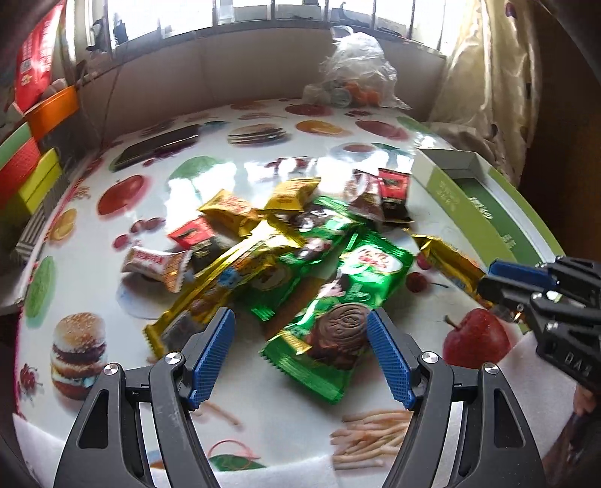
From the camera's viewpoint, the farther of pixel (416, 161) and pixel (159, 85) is pixel (159, 85).
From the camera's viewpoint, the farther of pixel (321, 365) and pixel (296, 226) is pixel (296, 226).
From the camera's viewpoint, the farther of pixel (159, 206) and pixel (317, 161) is pixel (317, 161).
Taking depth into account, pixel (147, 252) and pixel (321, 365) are 6.1 inches apart.
